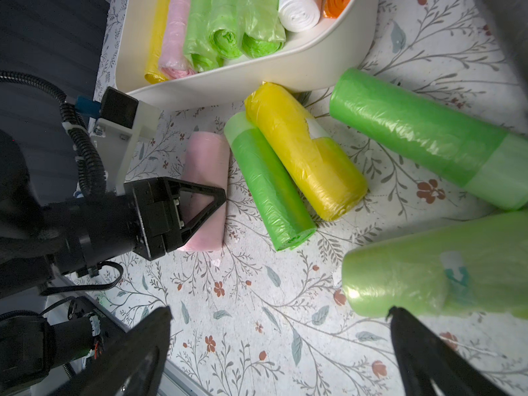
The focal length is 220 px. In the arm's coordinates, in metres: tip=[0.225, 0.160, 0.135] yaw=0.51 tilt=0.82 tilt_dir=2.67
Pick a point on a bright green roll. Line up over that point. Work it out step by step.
Bright green roll: pixel (500, 165)
Where the gripper would land: (339, 287)
Error right in the picture ≈ 0.099 m
Error up in the picture ≈ 0.074 m
Picture right, in the arm's axes = (cos(yaw), sin(yaw)) = (cos(0.51), sin(0.51)) = (0.873, 0.488)
Picture up, in the arm's axes = (-sin(yaw), cos(yaw)) = (-0.488, 0.873)
Move = error right * picture right + error up * picture up = 0.099 * (0.873, 0.488) + 0.074 * (-0.488, 0.873) = (0.050, 0.113) m
Target = tip + move = (0.225, 0.160) + (0.050, 0.113) = (0.275, 0.273) m
Length of the move = sqrt(0.050^2 + 0.113^2) = 0.124 m
Lined up before moving (within 0.02 m)? 0.124 >= 0.02, so no
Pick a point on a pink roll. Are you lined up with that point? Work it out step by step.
Pink roll: pixel (207, 155)
Where the gripper would land: (339, 287)
Error right in the picture ≈ -0.156 m
Error up in the picture ≈ 0.123 m
Picture right, in the arm's axes = (cos(yaw), sin(yaw)) = (cos(0.51), sin(0.51)) = (0.873, 0.488)
Picture up, in the arm's axes = (-sin(yaw), cos(yaw)) = (-0.488, 0.873)
Move = error right * picture right + error up * picture up = -0.156 * (0.873, 0.488) + 0.123 * (-0.488, 0.873) = (-0.196, 0.031) m
Target = tip + move = (0.225, 0.160) + (-0.196, 0.031) = (0.029, 0.191) m
Length of the move = sqrt((-0.196)^2 + 0.031^2) = 0.198 m
Lined up (within 0.02 m)? 0.198 >= 0.02, so no
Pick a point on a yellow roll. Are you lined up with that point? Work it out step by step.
Yellow roll: pixel (332, 184)
Where the gripper would land: (339, 287)
Error right in the picture ≈ -0.002 m
Error up in the picture ≈ 0.072 m
Picture right, in the arm's axes = (cos(yaw), sin(yaw)) = (cos(0.51), sin(0.51)) = (0.873, 0.488)
Picture up, in the arm's axes = (-sin(yaw), cos(yaw)) = (-0.488, 0.873)
Move = error right * picture right + error up * picture up = -0.002 * (0.873, 0.488) + 0.072 * (-0.488, 0.873) = (-0.037, 0.062) m
Target = tip + move = (0.225, 0.160) + (-0.037, 0.062) = (0.188, 0.222) m
Length of the move = sqrt((-0.037)^2 + 0.062^2) = 0.072 m
Lined up (within 0.02 m)? 0.072 >= 0.02, so no
